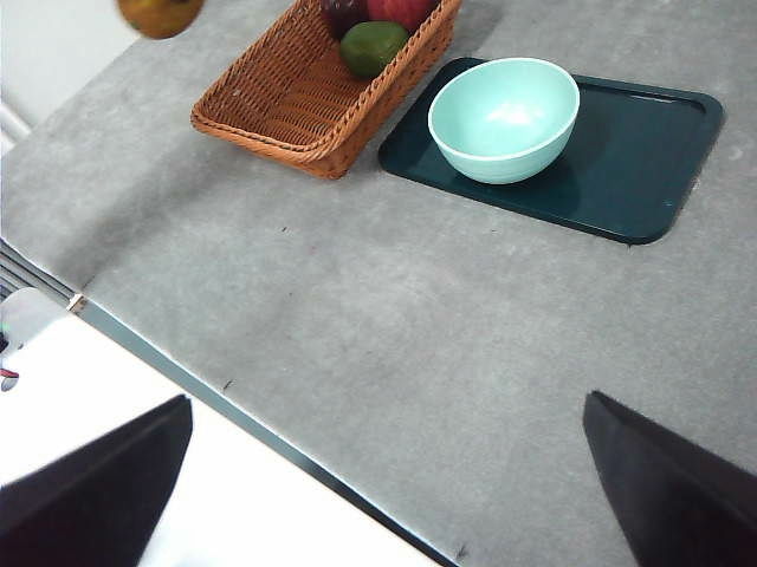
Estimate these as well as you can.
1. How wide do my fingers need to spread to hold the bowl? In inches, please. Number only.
4.6
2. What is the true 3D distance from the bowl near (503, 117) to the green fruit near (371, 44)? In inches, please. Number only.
6.2
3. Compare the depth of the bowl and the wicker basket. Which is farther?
wicker basket
